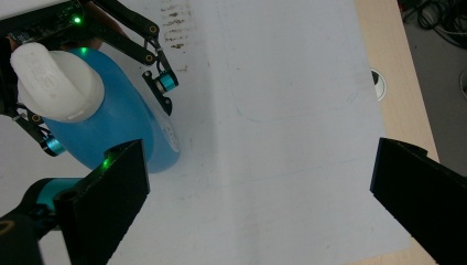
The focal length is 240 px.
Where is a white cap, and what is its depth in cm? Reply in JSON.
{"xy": [61, 85], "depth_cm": 10.5}
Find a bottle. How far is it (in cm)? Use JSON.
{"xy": [76, 89], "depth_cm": 10.9}
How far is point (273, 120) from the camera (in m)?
0.32
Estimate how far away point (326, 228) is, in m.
0.31
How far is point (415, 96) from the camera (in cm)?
37.6
